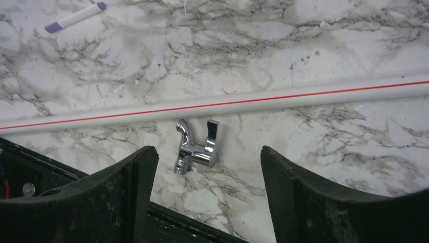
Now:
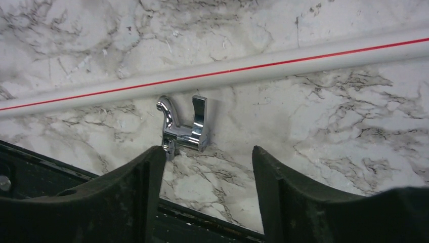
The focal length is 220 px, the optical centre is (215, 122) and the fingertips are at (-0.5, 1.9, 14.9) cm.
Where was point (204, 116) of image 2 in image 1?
[216, 137]
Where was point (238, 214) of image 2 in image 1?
[239, 227]
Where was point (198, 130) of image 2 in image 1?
[210, 146]
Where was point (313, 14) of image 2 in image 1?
[304, 63]
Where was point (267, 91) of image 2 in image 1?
[268, 120]
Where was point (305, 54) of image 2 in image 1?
[298, 91]
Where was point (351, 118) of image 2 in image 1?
[335, 144]
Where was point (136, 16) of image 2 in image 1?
[165, 56]
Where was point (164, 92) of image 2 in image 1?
[183, 116]
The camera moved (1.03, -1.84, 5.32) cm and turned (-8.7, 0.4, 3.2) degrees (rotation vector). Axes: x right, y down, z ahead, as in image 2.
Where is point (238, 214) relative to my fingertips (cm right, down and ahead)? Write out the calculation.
In image 1: (239, 227)
Lens distortion: small
Corrected for the turn = (239, 227) rotated by (8.7, -0.4, -3.2) degrees = (241, 187)
Disparity in y = 187 - 214 = -27 px
Pixels from centre = 187 - 122 = 65 px
Depth = (focal length · move down - pixels from centre · move ahead) / disparity = (220 · (-1.84) - 65 · 5.32) / (-27) = (-404.8 - 345.8) / (-27) = -750.6 / (-27) = 27.8 cm
Right of the camera = (x - centre x) · depth / focal length = (238 - 215) · 27.8 / 220 = 2.9 cm
Down from the camera = (y - centre y) · depth / focal length = (214 - 122) · 27.8 / 220 = 11.6 cm
From the fingertips = (right, down, depth) - fingertips = (2.9, 11.6, 27.8) - (-0.5, 1.9, 14.9) = (3.4, 9.7, 12.9) cm
Between the fingers? no
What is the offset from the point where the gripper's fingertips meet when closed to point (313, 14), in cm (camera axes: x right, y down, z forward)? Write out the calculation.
In image 1: (304, 63)
Lens distortion: small, but there's too little parallax to triangulate reliably
Estimated depth ≈ 21.6 cm
Right of the camera = (x - centre x) · depth / focal length = (313 - 215) · 21.6 / 220 = 9.6 cm
Down from the camera = (y - centre y) · depth / focal length = (14 - 122) · 21.6 / 220 = -10.6 cm
From the fingertips = (right, down, depth) - fingertips = (9.6, -10.6, 21.6) - (-0.5, 1.9, 14.9) = (10.1, -12.5, 6.7) cm
Between the fingers? no
